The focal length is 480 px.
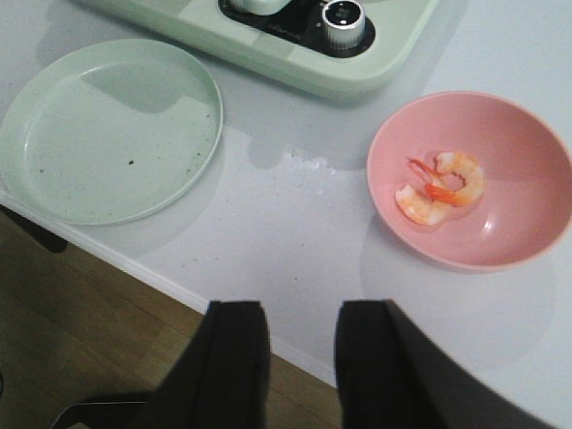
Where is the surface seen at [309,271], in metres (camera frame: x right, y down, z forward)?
(0.017, 0.042, 0.350)

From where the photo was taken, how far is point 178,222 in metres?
0.372

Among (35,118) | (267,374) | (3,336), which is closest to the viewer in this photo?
(267,374)

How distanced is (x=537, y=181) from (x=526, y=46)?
0.551 feet

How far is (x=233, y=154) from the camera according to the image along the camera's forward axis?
1.301 feet

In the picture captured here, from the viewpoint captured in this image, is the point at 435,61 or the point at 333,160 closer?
the point at 333,160

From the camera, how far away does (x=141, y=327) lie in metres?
1.132

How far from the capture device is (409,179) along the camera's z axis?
0.359m

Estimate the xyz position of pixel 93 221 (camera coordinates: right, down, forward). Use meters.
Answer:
(-0.147, 0.005, 0.368)

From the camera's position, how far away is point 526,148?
33.7 cm

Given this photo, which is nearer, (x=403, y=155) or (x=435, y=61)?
(x=403, y=155)

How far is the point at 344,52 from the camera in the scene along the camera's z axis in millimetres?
359

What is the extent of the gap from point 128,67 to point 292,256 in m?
0.238

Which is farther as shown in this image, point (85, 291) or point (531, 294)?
point (85, 291)

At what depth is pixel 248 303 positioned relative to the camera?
10.6 cm

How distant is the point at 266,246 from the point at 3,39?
0.348 meters

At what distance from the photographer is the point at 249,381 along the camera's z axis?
3.24 inches

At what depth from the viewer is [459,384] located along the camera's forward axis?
0.078 m

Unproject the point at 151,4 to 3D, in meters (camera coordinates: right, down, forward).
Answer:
(-0.112, -0.175, 0.400)

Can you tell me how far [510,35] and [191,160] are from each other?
1.022 feet

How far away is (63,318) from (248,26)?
101.2 cm

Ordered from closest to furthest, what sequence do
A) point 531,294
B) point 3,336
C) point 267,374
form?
point 267,374
point 531,294
point 3,336

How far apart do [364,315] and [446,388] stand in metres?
0.029
